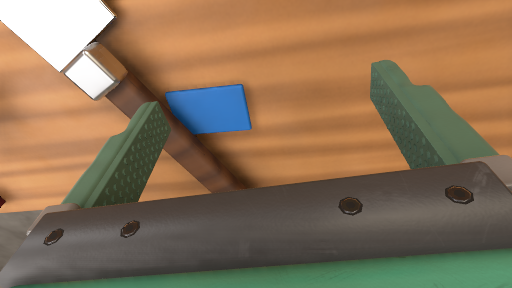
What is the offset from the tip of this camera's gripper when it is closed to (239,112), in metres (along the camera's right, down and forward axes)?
(-0.016, 0.000, 0.062)

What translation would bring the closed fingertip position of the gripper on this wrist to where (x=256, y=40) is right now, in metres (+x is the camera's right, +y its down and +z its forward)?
(-0.003, -0.043, 0.031)

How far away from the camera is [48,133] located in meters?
0.25

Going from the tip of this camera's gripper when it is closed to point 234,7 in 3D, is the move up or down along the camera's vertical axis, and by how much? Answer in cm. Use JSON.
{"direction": "up", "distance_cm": 5.9}

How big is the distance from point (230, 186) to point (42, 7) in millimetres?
178

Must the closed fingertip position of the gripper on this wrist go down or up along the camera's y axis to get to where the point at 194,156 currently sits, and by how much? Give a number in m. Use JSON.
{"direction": "down", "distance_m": 0.034}

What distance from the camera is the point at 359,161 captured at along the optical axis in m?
0.24

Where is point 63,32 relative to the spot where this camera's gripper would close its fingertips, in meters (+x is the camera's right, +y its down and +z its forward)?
(-0.129, -0.049, 0.033)

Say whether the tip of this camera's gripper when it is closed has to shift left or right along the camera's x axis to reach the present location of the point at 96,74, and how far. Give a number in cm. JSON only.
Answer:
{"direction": "left", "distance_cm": 10.4}

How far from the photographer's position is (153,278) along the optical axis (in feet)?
0.18

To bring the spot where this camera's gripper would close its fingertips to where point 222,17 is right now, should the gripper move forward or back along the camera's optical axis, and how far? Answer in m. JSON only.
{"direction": "forward", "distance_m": 0.024}

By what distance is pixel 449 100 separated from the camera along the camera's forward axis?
7.77 inches

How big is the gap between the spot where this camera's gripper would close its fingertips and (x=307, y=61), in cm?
5.8

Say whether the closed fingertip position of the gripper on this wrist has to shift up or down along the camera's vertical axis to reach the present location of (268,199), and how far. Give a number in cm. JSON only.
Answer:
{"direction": "down", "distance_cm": 3.7}

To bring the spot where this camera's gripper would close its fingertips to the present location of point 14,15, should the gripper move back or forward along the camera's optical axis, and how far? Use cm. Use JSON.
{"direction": "forward", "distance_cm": 3.0}

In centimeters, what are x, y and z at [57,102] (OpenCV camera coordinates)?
(-15.9, -3.3, 22.6)

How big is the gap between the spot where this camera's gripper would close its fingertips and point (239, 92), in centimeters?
5.5

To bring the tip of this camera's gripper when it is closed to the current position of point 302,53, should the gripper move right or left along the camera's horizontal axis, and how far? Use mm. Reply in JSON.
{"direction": "right", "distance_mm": 27}

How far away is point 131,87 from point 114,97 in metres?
0.02
